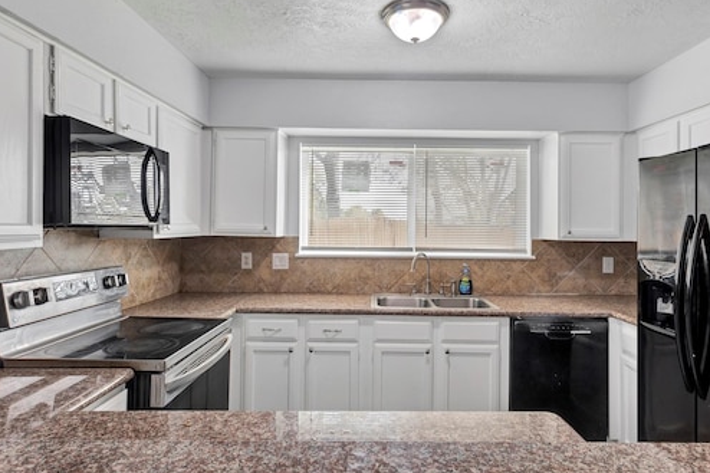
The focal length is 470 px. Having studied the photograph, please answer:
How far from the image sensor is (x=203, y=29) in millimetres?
2400

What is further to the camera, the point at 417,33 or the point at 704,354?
the point at 417,33

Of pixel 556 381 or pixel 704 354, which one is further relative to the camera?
pixel 556 381

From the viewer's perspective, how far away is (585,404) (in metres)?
2.83

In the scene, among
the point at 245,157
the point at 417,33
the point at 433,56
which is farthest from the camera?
the point at 245,157

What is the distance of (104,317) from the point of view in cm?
238

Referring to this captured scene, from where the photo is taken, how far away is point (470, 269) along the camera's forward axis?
347 cm

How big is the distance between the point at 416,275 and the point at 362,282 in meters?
0.40

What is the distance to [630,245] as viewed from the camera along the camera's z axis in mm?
3404

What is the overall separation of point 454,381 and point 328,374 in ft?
2.54

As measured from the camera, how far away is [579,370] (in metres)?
2.83

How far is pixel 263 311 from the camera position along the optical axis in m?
2.91

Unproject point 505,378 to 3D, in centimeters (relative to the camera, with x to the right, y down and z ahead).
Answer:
(91, 86, 287)

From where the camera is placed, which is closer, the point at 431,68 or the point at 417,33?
the point at 417,33

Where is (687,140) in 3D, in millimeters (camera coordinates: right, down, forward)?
(1852, -537, 2555)

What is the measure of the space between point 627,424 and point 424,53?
2.40m

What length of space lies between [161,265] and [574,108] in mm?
2997

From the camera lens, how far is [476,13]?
83.7 inches

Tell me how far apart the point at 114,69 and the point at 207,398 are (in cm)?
156

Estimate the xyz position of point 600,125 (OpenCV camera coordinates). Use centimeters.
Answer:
(166, -75, 312)

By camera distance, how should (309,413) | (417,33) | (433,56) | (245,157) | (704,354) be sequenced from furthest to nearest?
(245,157) > (433,56) > (417,33) > (704,354) > (309,413)

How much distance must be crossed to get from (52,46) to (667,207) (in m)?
2.46

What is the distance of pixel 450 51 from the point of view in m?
2.60
